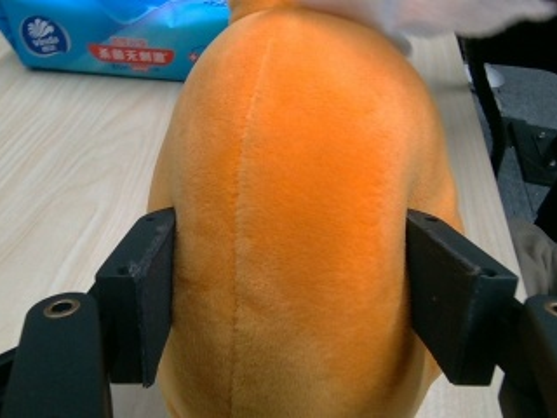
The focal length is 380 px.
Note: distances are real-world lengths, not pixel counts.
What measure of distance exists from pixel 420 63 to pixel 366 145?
11.47 inches

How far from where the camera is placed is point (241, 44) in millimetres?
89

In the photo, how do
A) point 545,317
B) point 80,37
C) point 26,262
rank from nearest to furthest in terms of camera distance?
point 545,317 < point 26,262 < point 80,37

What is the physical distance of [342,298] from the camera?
3.07 inches

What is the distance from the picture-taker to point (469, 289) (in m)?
0.07

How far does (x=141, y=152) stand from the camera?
0.24 metres

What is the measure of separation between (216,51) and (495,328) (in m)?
0.08

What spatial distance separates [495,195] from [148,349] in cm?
23.3

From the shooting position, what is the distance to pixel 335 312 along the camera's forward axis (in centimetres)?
7.8

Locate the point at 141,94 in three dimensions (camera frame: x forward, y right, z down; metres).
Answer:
(0.272, -0.101, -0.084)

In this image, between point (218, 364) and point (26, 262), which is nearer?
point (218, 364)

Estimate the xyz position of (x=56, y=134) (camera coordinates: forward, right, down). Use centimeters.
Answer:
(23.9, -14.7, -4.9)

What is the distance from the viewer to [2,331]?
159 millimetres

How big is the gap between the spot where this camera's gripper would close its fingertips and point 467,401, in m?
0.12

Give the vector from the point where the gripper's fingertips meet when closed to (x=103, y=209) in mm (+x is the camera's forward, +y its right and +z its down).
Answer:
(91, -100, -7)

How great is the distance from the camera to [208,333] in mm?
79

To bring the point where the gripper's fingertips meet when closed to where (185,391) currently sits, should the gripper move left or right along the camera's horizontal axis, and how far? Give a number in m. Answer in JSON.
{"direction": "left", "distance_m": 0.022}

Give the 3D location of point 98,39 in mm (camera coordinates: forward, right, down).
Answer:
(254, -126, -118)

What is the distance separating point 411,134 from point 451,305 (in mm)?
40

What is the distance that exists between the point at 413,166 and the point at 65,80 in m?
0.28

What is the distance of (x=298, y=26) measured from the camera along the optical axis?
0.300 ft

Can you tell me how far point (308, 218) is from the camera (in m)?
0.08

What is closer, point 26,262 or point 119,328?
point 119,328

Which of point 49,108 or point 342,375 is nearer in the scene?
point 342,375

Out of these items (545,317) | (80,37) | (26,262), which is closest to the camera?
(545,317)

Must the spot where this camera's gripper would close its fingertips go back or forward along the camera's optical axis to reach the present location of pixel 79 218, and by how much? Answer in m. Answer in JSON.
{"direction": "forward", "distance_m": 0.086}

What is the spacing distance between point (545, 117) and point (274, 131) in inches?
66.97
